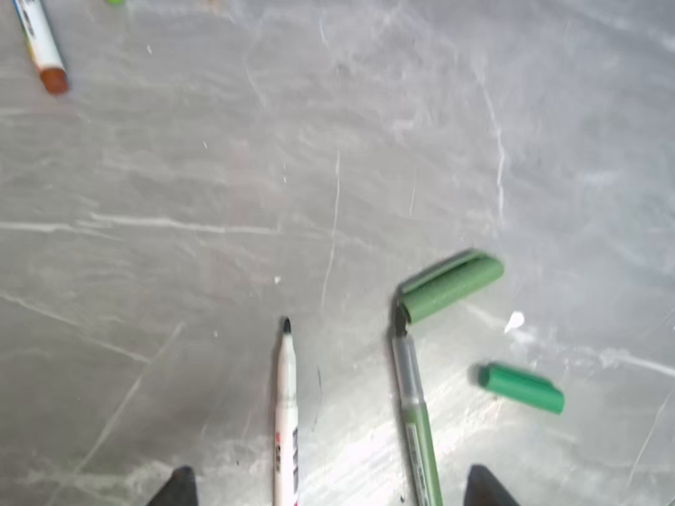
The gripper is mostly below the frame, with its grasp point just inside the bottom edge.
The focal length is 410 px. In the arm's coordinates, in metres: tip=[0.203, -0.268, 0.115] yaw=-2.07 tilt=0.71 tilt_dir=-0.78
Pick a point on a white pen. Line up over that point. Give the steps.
White pen: pixel (287, 469)
Where the gripper would land: (287, 424)
Error right in the image ~ 0.000 m
Error up in the image ~ -0.017 m
Image right, in the arm's axes = (cos(yaw), sin(yaw)) = (cos(-2.07), sin(-2.07)) = (-0.479, -0.878)
Image up, in the arm's axes = (-sin(yaw), cos(yaw)) = (0.878, -0.479)
Move = error right * image right + error up * image up = 0.000 * (-0.479, -0.878) + (-0.017) * (0.878, -0.479) = (-0.015, 0.008) m
Target = tip + move = (0.203, -0.268) + (-0.015, 0.008) = (0.188, -0.260) m
Length of the move = sqrt((-0.015)**2 + 0.008**2) = 0.017 m
Lined up before moving (within 0.02 m)? 0.017 < 0.02, so yes
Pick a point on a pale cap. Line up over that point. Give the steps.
Pale cap: pixel (450, 284)
Where the gripper would land: (287, 424)
Error right in the image ~ 0.078 m
Error up in the image ~ 0.059 m
Image right, in the arm's axes = (cos(yaw), sin(yaw)) = (cos(-2.07), sin(-2.07)) = (-0.479, -0.878)
Image up, in the arm's axes = (-sin(yaw), cos(yaw)) = (0.878, -0.479)
Move = error right * image right + error up * image up = 0.078 * (-0.479, -0.878) + 0.059 * (0.878, -0.479) = (0.014, -0.097) m
Target = tip + move = (0.203, -0.268) + (0.014, -0.097) = (0.217, -0.365) m
Length of the move = sqrt(0.014**2 + (-0.097)**2) = 0.098 m
Lined up before moving (within 0.02 m)? 0.098 >= 0.02, so no
